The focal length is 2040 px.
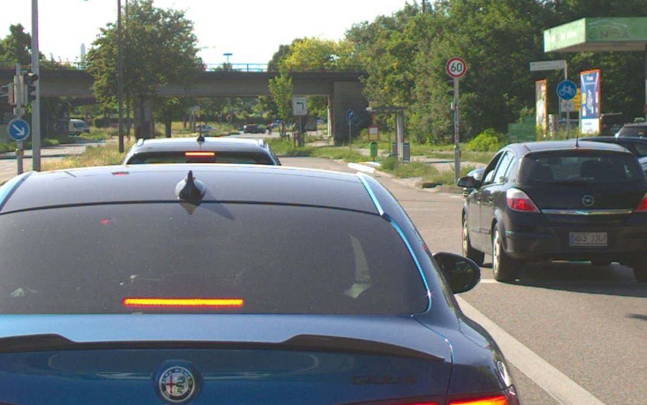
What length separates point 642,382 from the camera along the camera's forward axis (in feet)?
42.4

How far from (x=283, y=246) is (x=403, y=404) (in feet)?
2.52

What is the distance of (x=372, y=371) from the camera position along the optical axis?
15.0 feet

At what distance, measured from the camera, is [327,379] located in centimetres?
458

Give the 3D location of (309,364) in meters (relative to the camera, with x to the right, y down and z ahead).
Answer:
(-0.03, 0.36, 4.60)

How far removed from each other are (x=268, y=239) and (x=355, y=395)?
681mm

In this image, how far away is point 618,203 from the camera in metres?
20.3

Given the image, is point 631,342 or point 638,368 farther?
point 631,342

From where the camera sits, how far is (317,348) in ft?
15.5

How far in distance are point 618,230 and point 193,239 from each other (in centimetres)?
1550

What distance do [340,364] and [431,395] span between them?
9.2 inches

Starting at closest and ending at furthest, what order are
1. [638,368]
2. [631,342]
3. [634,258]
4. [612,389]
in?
1. [612,389]
2. [638,368]
3. [631,342]
4. [634,258]

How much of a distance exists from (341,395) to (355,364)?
78mm

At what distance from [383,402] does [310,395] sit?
170mm

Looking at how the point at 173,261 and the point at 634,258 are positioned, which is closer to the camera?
the point at 173,261

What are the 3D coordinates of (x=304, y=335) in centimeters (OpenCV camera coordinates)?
(-5, 32, 488)

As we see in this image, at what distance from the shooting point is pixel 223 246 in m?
5.16

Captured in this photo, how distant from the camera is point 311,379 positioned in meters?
4.58

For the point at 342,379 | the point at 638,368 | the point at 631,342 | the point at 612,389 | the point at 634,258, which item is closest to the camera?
the point at 342,379

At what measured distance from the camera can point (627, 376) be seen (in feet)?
43.2

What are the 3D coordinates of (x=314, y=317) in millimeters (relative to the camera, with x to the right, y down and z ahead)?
(-21, 258, 4629)

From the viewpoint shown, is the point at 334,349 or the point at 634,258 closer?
the point at 334,349

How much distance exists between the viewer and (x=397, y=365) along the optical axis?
15.7 feet
